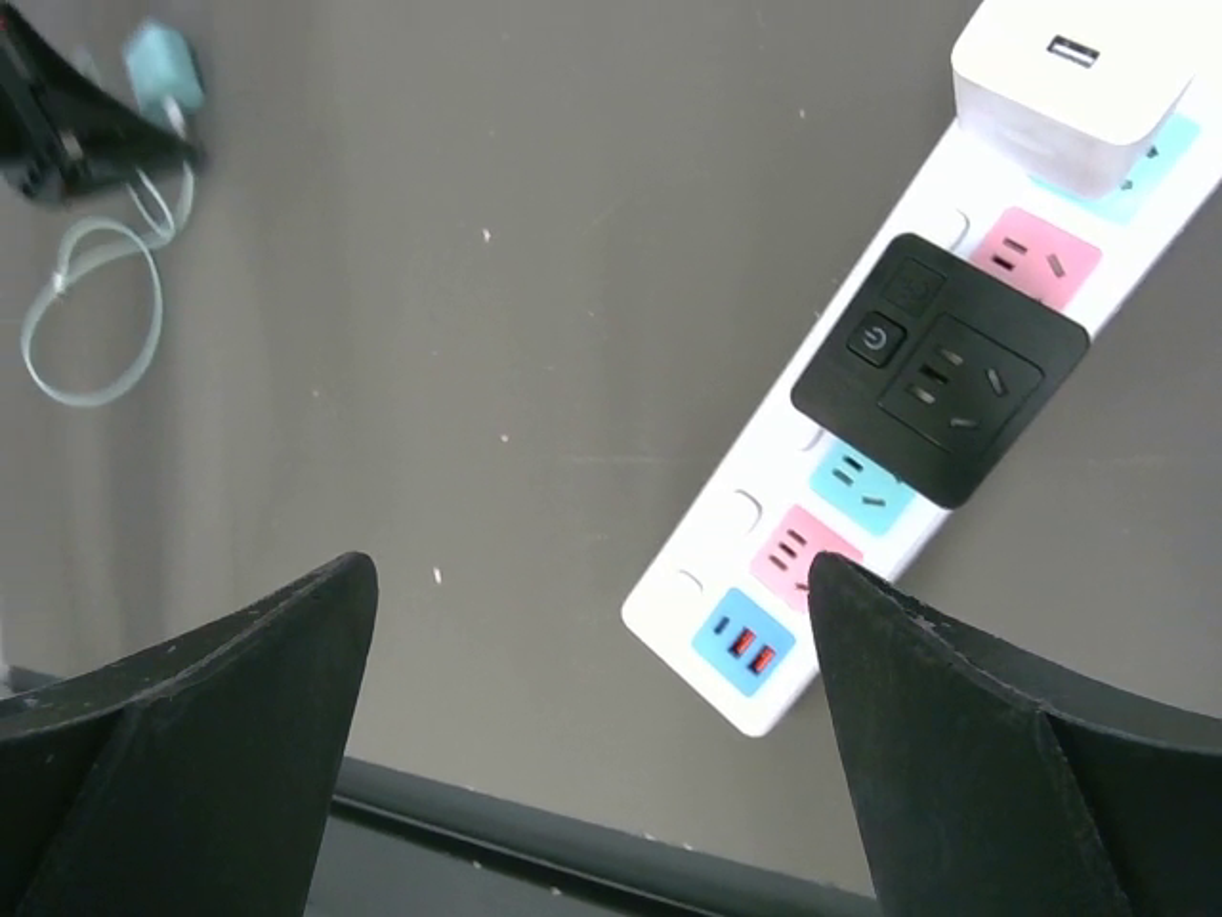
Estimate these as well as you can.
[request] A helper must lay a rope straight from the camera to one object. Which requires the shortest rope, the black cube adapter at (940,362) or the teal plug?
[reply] the black cube adapter
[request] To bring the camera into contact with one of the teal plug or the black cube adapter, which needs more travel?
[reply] the teal plug
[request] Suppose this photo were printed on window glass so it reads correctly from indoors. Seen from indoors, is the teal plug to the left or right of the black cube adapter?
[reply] left
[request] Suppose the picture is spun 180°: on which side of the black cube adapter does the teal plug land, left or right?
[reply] right
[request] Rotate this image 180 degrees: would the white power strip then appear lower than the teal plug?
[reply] no
